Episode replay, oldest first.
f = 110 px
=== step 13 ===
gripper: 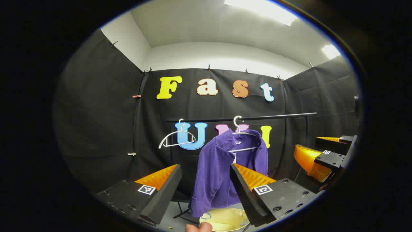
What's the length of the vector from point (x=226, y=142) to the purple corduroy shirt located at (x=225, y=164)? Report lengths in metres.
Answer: 0.125 meters
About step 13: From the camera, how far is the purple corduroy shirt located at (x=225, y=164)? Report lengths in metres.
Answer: 0.439 meters
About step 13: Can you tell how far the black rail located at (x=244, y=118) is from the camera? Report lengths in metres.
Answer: 0.489 meters
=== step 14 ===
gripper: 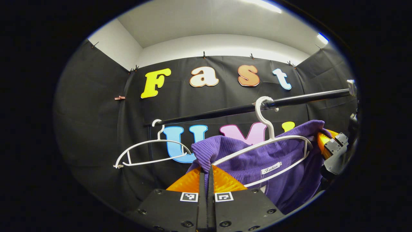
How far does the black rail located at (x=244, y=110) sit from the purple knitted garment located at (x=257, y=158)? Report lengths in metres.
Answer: 0.110 meters
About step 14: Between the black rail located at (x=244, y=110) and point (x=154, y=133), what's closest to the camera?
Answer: The black rail located at (x=244, y=110)
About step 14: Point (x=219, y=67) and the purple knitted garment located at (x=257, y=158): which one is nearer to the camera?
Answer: The purple knitted garment located at (x=257, y=158)
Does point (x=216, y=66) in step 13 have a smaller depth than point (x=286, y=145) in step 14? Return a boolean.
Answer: False
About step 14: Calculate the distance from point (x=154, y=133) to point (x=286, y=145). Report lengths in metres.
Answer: 0.816 meters
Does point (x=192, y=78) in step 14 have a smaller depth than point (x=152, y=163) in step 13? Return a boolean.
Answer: True
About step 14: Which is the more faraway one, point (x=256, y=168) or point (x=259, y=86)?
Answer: Point (x=259, y=86)
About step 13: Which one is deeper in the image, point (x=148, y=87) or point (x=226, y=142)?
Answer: Point (x=148, y=87)
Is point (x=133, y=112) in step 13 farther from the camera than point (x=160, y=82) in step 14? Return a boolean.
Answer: True
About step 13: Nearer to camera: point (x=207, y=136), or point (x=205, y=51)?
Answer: Point (x=207, y=136)
